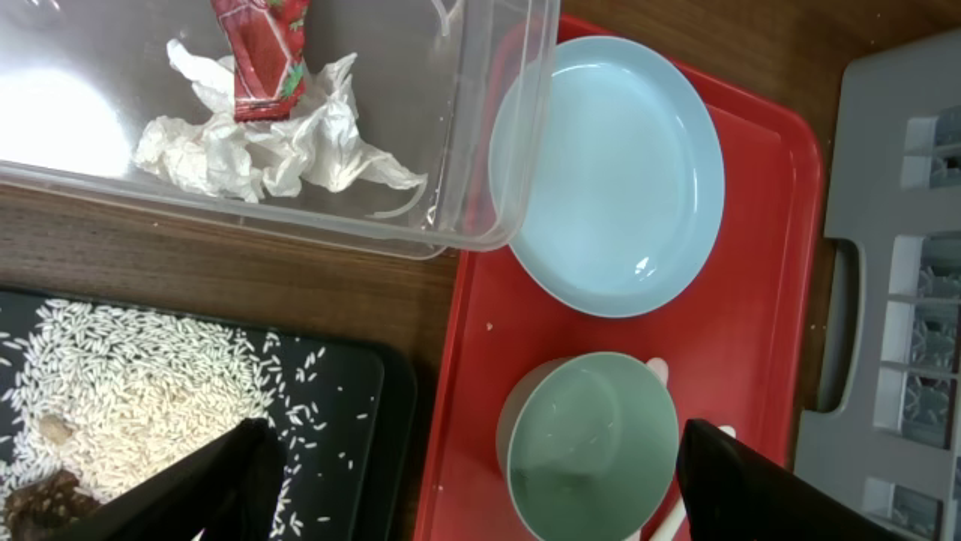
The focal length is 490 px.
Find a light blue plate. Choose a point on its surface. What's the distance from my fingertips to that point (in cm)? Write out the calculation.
Where the fingertips would meet: at (477, 445), depth: about 9.5 cm
Light blue plate: at (611, 242), depth: about 34.1 cm
Ahead = object depth - fingertip depth = 34.1 - 9.5 = 24.6 cm
Right of the fingertips: about 9.2 cm
Down from the fingertips: about -5.4 cm
Distance = sqrt(ahead^2 + right^2 + down^2) = sqrt(24.6^2 + 9.2^2 + (-5.4)^2) = 26.8 cm
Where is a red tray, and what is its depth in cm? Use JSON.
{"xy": [723, 335], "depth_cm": 38.2}
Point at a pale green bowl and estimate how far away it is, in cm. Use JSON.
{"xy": [589, 436], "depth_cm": 33.4}
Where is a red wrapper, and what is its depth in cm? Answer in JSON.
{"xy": [262, 23], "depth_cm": 22.5}
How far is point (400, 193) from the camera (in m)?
0.285
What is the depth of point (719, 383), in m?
0.381
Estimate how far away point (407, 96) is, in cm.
29.1
